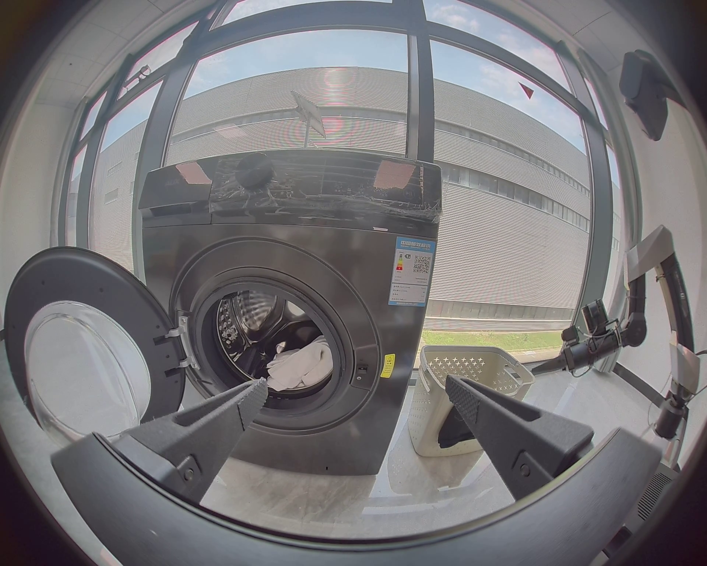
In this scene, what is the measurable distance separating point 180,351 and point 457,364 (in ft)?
2.94

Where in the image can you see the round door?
(81, 346)

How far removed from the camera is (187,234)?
0.28 metres

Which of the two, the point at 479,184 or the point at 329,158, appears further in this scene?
the point at 479,184

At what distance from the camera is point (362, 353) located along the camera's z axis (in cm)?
34.6

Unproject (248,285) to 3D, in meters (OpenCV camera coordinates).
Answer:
(-0.182, 0.005, 0.311)

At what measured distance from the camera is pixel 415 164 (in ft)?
0.90

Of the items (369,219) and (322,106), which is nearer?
(369,219)

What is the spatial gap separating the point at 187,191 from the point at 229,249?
140 millimetres

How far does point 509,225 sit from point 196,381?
136.2 cm

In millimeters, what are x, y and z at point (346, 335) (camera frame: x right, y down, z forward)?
(-12, 95, 338)

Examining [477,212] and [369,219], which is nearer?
[369,219]

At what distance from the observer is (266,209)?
0.903 feet

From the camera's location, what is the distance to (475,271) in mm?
834

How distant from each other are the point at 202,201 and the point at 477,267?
102.9 cm

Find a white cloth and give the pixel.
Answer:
(299,364)

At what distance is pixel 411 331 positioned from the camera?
0.34m

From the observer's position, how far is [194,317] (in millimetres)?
325

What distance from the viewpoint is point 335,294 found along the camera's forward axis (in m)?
0.32
